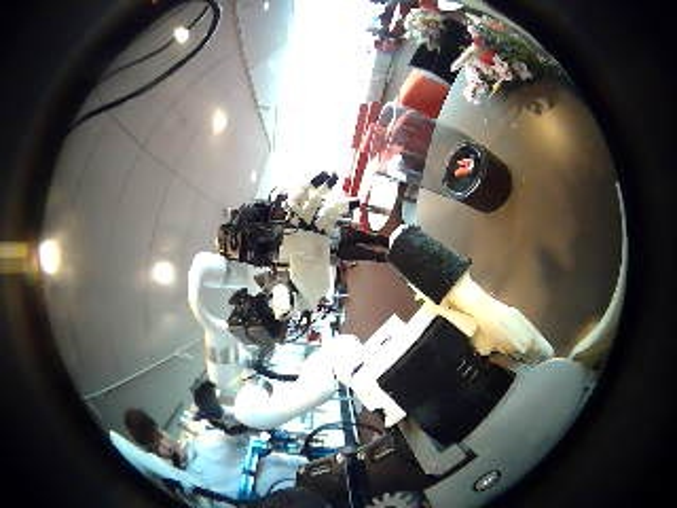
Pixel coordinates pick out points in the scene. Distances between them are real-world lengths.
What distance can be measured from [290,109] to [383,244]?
4.825m

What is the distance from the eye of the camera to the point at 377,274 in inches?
110.85

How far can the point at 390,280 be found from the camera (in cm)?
228.3

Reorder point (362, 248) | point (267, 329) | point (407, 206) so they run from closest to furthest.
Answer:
point (267, 329), point (362, 248), point (407, 206)

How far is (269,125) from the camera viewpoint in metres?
3.355

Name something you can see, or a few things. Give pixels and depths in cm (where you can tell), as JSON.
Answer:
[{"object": "bouquet", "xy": [477, 53]}, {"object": "vase", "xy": [470, 174], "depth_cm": 20.1}]

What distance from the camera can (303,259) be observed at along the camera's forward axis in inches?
7.54

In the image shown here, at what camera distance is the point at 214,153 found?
1905mm

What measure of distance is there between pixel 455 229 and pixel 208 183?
2949 millimetres

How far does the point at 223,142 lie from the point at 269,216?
3.085m

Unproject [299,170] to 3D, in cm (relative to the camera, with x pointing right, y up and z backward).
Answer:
(-107.2, 259.7, -482.6)

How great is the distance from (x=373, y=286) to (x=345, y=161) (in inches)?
158.53

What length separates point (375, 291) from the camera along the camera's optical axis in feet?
9.081

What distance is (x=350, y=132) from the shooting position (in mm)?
4211

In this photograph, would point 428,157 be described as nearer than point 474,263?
Yes

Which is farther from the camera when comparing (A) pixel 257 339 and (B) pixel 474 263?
(B) pixel 474 263

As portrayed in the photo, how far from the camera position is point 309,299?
0.188 metres

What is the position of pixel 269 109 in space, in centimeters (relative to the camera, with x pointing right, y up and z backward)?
(-159.5, 360.2, -304.3)
